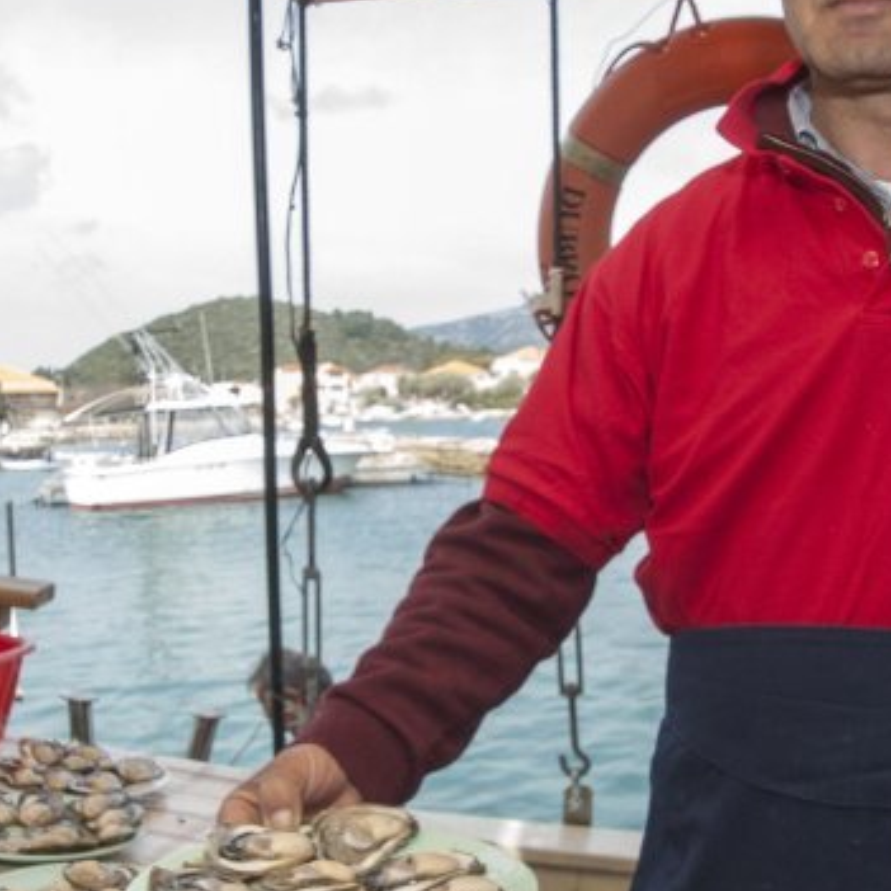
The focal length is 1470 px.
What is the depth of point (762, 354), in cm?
98.7
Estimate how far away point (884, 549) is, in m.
0.95
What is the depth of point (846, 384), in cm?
95.9
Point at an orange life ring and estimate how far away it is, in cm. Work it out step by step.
Position in the image: (630, 133)
Opposite edges: (536, 321), (757, 16)
Size in the image = √((757 - 536)² + (321 - 16)²) = 377 px
Actual size ≈ 57.1 cm
Distance from the camera = focal length × actual size / size in the image = 1470 × 57.1 / 377 = 222.6 cm
